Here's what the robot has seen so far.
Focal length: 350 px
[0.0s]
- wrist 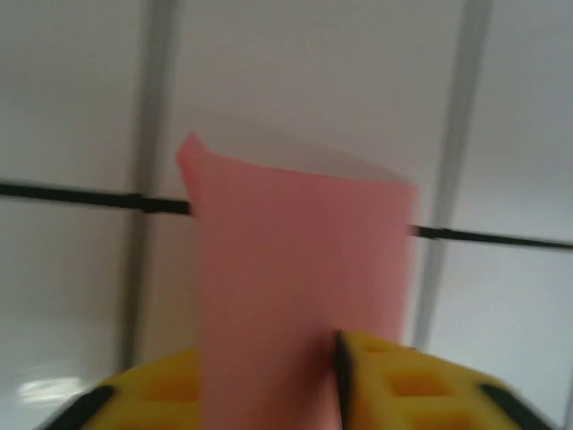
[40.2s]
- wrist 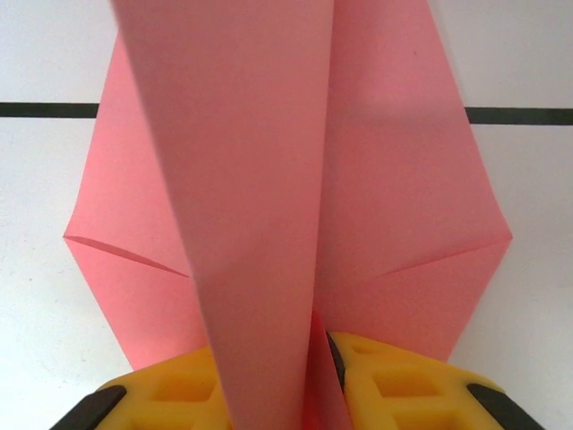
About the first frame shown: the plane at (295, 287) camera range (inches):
3.9
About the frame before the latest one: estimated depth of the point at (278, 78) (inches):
4.0
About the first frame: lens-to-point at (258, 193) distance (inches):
3.8
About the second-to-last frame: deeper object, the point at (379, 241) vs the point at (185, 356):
point at (379, 241)
